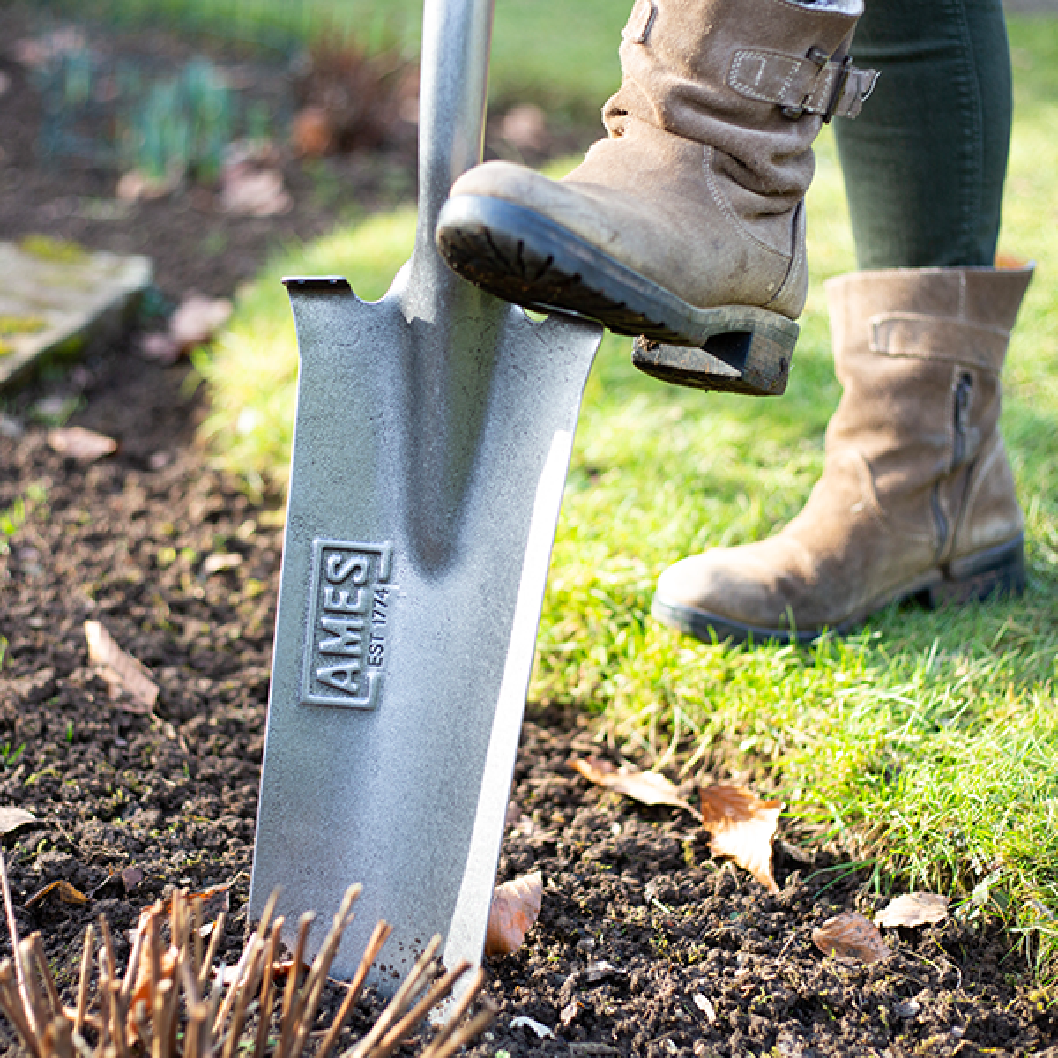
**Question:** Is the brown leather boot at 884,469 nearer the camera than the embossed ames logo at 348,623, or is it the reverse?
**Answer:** The embossed ames logo.

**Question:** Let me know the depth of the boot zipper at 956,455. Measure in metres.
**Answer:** 1.115 m.

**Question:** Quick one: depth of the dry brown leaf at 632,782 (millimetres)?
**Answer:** 1017 mm.

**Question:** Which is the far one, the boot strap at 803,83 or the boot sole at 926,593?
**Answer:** The boot sole.

